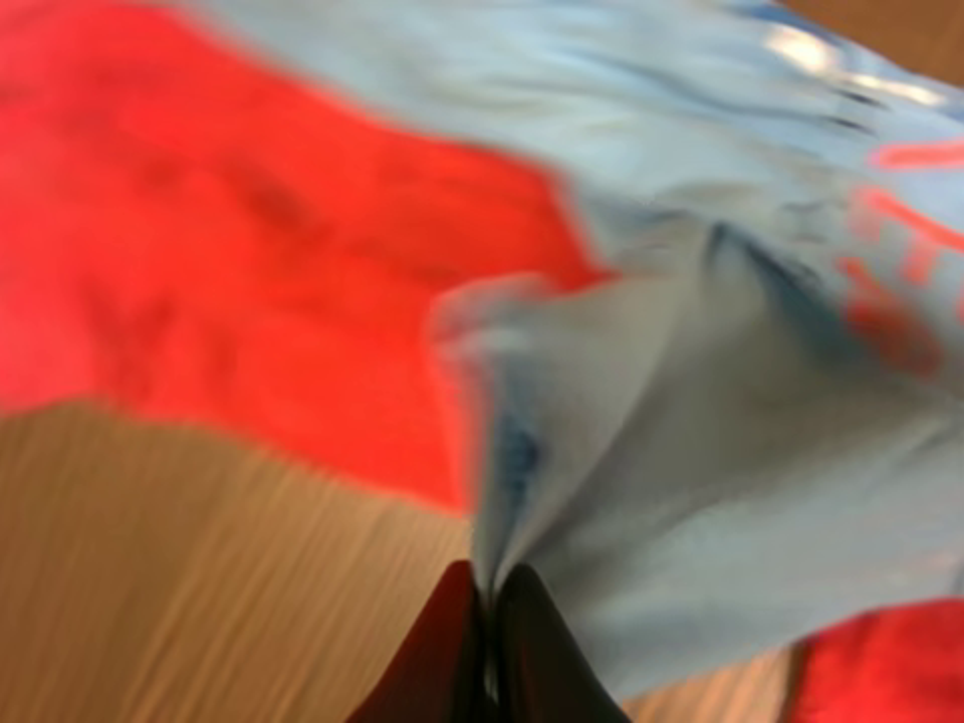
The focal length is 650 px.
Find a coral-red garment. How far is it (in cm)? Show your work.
Location: (193, 242)
Edges: (161, 418), (238, 59)
Size in the image = √((238 - 161)² + (418 - 59)²) = 367 px
Actual size ≈ 16.8 cm
Depth = focal length × actual size / size in the image = 650 × 16.8 / 367 = 29.8 cm
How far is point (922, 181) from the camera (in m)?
0.24
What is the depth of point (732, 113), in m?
0.26
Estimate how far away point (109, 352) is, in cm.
30.2
